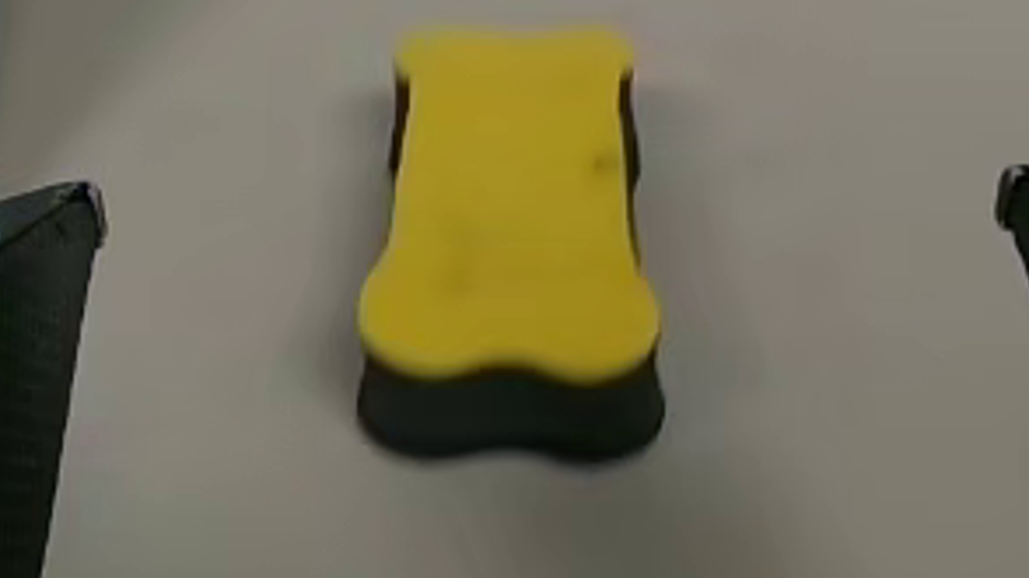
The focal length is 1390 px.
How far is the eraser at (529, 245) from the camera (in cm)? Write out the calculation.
Actual span ≈ 3.7 cm
Opposite edges: (383, 245), (638, 245)
Apparent span = 638 − 383 = 255 px
Distance from the camera = focal length × actual span / apparent span = 1390 × 3.7 / 255 = 20.2 cm
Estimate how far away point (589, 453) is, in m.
0.19
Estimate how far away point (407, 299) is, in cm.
19.2
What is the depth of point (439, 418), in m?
0.19
